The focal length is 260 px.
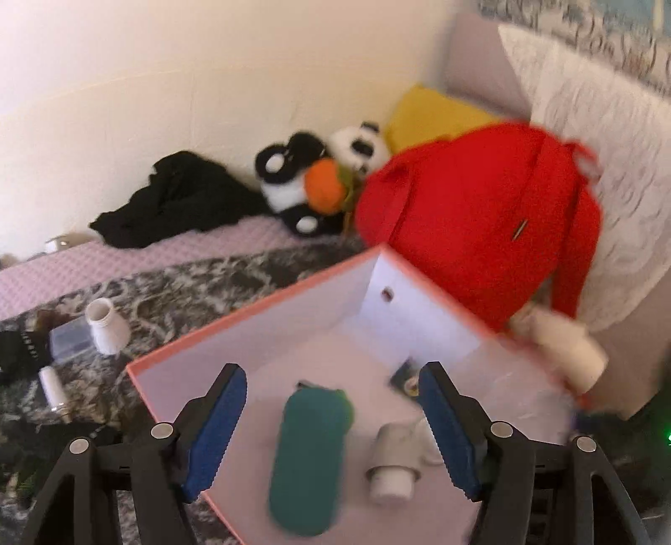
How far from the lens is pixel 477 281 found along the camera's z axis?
38.4cm

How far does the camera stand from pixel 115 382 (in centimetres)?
27.5

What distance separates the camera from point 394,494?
0.714ft

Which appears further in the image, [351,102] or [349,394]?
[351,102]

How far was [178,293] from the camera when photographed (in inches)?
15.91

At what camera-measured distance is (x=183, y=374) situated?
0.770 feet

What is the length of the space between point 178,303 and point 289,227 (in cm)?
28.0

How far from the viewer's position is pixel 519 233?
34.9 centimetres

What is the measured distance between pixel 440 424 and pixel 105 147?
68.2 cm

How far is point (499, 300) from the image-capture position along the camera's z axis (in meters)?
0.37

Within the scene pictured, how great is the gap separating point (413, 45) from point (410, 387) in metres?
0.81

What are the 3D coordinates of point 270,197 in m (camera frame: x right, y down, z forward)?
(-0.130, -0.181, 0.586)

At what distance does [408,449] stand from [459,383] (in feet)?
0.49

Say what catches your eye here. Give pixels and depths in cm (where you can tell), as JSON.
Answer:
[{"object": "clear case", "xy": [69, 340]}, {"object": "red backpack", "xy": [482, 218], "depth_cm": 38.4}, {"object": "panda plush", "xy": [319, 185], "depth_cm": 50.6}, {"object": "pink box", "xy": [252, 319], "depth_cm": 27.2}, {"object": "white jar", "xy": [105, 327], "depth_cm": 27.9}, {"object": "teal case", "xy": [308, 457], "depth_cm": 23.9}]

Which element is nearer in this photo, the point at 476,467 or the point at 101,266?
the point at 476,467

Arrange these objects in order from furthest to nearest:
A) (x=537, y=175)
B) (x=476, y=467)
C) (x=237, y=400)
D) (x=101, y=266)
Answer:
(x=101, y=266) > (x=537, y=175) > (x=237, y=400) > (x=476, y=467)

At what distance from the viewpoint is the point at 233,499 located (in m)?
0.22

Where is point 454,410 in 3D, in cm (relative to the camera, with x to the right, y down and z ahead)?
(3.9, 4.0, 7.7)
